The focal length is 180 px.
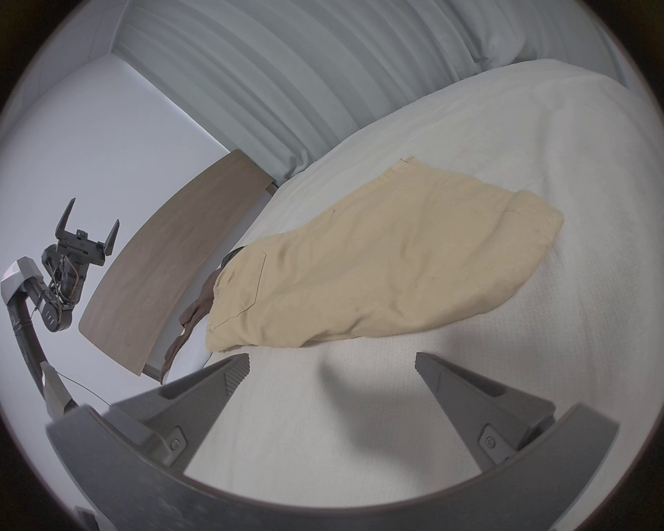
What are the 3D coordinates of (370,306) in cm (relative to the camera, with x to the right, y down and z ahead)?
(2.4, 2.5, 10.9)

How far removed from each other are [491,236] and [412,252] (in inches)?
2.08

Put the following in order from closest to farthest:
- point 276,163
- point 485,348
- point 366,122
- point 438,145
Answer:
point 485,348
point 438,145
point 366,122
point 276,163

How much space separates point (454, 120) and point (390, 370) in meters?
0.426

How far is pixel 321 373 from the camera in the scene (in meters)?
0.135

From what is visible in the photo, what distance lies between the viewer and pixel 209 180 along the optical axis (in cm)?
94.4

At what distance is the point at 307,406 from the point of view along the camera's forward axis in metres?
0.122

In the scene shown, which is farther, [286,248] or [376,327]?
[286,248]

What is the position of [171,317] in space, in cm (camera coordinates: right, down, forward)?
(-77.6, 24.7, 67.0)

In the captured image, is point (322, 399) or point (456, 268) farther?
point (322, 399)

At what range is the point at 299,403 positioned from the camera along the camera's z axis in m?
0.128

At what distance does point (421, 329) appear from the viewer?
9.5cm

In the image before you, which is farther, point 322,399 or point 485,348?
point 322,399

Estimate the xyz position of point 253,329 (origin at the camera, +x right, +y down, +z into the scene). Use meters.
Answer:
(-0.089, 0.072, 0.189)

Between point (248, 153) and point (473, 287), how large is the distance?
149.6 cm

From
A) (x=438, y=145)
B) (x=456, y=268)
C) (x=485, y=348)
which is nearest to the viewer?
(x=485, y=348)

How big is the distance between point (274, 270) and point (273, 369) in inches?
5.11

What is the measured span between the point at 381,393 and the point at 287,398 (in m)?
0.093

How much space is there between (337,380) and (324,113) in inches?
47.53

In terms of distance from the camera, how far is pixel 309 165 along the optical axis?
1.154 m

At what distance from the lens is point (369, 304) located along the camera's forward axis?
110 mm

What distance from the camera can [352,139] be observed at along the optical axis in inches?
30.67

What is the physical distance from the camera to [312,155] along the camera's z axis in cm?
110.7
